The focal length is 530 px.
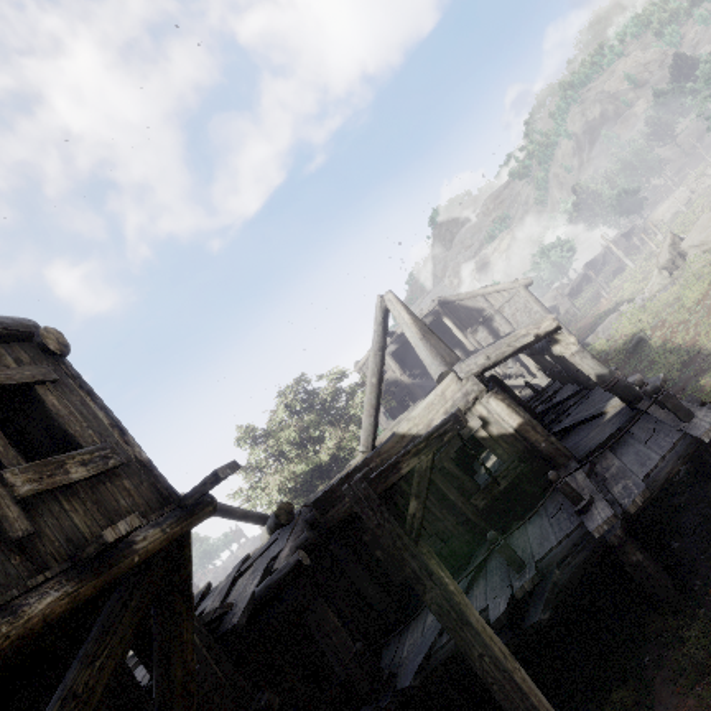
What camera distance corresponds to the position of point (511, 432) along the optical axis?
11.2 metres

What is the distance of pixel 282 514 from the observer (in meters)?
11.8

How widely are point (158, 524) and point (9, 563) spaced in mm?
1518

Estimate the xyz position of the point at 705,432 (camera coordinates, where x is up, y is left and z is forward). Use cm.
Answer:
(-115, -531, 765)

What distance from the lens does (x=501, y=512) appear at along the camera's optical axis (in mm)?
11292

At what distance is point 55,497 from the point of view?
5.37 meters

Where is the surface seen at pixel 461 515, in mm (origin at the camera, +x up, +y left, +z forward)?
(-3341, -2328, 11519)

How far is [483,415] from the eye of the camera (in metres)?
11.4

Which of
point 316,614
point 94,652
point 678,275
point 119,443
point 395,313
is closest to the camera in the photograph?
point 94,652

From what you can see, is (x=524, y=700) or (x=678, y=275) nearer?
(x=524, y=700)

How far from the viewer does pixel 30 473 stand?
17.1 feet

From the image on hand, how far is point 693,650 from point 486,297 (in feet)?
95.1

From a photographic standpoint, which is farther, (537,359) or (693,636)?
(537,359)

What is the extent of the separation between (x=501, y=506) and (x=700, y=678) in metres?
4.72

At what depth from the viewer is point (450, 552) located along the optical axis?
38.0 ft

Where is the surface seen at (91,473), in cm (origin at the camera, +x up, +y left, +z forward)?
(-112, 259, 577)

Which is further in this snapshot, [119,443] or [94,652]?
[119,443]

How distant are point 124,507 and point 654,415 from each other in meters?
8.76

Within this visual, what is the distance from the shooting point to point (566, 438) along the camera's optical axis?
1305 centimetres

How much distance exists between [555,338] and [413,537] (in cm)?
700

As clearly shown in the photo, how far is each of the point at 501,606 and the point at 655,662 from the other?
2.26 metres

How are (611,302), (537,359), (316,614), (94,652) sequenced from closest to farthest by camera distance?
(94,652) → (316,614) → (537,359) → (611,302)

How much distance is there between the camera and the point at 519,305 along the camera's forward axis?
112ft
